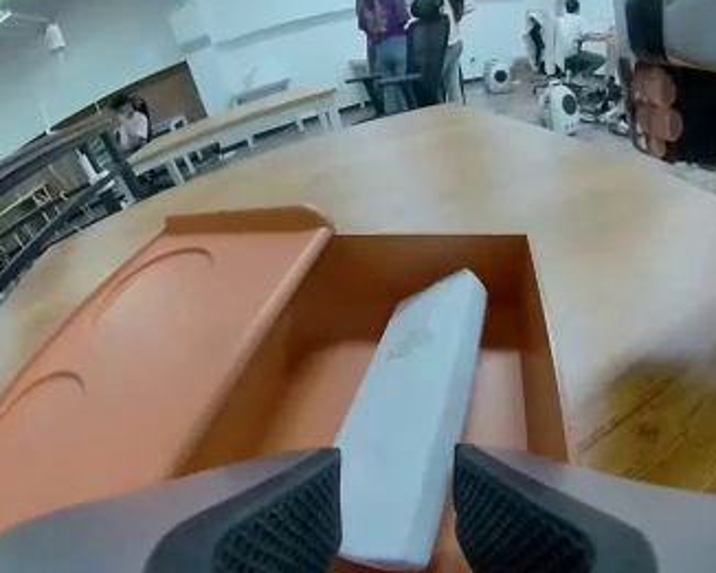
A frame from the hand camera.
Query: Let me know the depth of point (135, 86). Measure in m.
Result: The camera is 4.219 m from point (135, 86).
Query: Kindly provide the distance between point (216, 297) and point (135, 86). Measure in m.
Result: ~6.066 m
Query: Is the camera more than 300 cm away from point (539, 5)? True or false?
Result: true
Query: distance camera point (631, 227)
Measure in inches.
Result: I'd estimate 9.4 in.
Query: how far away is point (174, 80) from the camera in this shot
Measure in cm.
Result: The depth is 438.6 cm.
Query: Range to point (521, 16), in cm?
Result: I'd say 505.0 cm.
